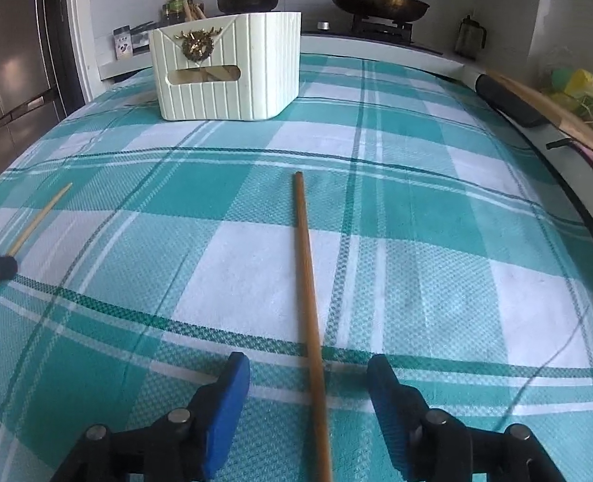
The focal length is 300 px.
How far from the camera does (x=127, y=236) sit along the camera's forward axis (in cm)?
17.9

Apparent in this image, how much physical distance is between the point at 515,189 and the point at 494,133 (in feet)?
0.569

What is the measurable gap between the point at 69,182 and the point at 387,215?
0.317 meters

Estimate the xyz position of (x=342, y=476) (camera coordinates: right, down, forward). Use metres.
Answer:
(0.017, 0.089, 0.085)

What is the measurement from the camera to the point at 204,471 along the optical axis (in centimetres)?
5.4

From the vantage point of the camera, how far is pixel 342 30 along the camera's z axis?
70.9 centimetres

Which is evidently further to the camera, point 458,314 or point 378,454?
point 458,314

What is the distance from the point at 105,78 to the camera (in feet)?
2.246

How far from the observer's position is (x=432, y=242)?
177 mm

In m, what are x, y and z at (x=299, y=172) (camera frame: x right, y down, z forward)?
(0.002, -0.054, 0.226)

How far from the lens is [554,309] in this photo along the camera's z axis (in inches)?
5.39

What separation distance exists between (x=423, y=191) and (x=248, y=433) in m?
0.208

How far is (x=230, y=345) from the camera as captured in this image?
12.8 centimetres

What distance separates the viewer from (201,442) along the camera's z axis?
62 millimetres

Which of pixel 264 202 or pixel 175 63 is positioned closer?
pixel 264 202

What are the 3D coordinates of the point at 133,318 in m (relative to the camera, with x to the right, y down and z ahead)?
(-0.087, 0.038, 0.135)

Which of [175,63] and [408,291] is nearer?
[408,291]

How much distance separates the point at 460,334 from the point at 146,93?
59.6 cm

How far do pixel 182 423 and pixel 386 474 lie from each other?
0.082m

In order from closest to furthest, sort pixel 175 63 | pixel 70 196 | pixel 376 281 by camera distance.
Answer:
pixel 376 281, pixel 70 196, pixel 175 63

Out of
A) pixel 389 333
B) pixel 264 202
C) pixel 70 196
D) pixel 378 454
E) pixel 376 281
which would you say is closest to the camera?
pixel 378 454

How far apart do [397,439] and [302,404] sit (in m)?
0.051

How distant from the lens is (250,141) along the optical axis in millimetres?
273
